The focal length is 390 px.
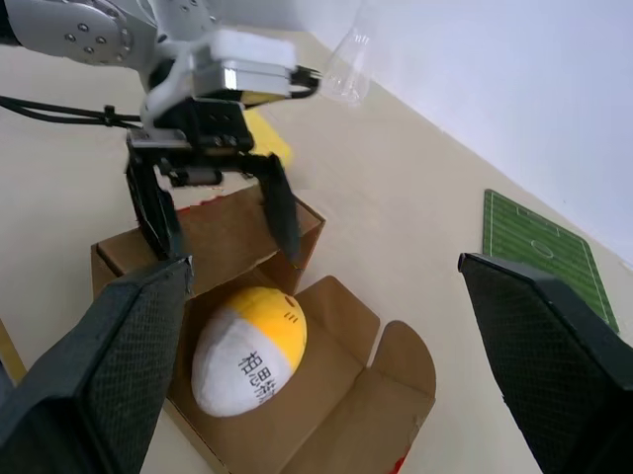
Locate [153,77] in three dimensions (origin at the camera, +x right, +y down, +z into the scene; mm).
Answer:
(-104, -106, 261)

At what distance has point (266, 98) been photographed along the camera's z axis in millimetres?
190

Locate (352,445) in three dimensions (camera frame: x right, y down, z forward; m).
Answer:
(0.029, 0.137, 0.250)

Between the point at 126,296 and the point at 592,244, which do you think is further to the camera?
the point at 592,244

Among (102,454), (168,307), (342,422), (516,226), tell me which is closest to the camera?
(102,454)

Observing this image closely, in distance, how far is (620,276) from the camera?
60.0 cm

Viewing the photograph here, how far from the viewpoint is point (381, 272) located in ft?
1.355

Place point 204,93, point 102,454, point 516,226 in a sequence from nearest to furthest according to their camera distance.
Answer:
point 102,454
point 204,93
point 516,226

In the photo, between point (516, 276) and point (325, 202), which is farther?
point (325, 202)

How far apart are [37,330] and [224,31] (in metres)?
0.227

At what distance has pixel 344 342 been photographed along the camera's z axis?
32.2cm

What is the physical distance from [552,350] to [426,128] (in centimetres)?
76.7

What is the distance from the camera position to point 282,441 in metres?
0.252

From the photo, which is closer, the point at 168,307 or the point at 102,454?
the point at 102,454

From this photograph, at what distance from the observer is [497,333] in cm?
8.3

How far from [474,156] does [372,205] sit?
36.8 cm

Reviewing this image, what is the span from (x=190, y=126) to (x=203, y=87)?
0.132 ft

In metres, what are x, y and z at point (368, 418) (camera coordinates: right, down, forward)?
(0.042, 0.127, 0.268)

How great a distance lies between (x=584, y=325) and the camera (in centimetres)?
6.3

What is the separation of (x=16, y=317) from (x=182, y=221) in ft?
0.452

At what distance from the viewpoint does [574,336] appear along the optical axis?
62 millimetres

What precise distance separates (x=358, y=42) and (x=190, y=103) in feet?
1.759

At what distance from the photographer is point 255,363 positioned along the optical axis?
22.9 centimetres
